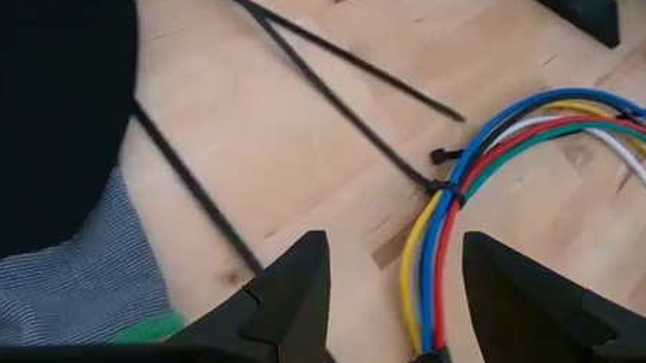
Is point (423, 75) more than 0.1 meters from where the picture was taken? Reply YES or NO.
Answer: YES
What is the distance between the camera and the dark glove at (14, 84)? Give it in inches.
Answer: 6.7
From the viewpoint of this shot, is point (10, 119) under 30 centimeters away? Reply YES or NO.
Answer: YES
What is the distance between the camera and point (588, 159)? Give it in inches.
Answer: 12.3
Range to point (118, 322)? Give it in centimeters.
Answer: 16.8
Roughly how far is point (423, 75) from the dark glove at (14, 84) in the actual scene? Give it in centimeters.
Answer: 20.0
